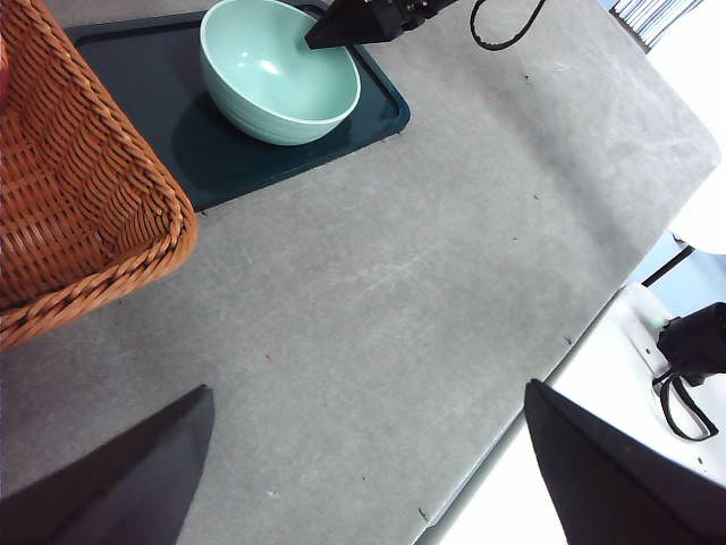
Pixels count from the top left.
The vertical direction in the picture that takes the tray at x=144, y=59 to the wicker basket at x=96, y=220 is down.
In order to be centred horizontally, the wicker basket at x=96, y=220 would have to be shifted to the right.
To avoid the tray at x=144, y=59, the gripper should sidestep right.
